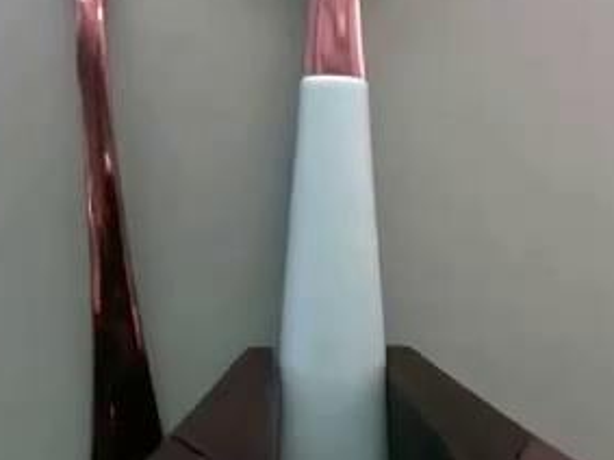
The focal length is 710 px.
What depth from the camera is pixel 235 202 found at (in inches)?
4.19

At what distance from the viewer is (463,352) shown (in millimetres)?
108

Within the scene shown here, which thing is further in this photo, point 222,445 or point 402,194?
point 402,194

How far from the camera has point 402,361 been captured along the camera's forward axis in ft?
0.33

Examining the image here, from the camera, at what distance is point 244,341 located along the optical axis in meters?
0.10

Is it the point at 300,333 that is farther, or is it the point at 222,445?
the point at 300,333

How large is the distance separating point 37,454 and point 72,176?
0.132 ft

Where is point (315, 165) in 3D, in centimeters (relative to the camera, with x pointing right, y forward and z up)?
(0.1, 10.2, 0.9)

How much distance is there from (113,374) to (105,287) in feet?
0.04

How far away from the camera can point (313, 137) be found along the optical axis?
10.2cm

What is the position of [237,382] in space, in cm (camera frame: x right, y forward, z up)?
(-0.9, 9.0, -2.0)

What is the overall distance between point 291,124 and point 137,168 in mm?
24

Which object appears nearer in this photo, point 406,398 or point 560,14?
point 406,398

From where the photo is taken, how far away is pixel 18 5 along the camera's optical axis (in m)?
0.11

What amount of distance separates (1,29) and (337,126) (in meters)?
0.05

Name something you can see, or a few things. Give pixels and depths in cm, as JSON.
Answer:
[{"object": "metal-bowled spoon", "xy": [330, 272], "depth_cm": 9.9}]

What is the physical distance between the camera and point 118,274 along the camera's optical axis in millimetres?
103

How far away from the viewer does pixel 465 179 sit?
112mm
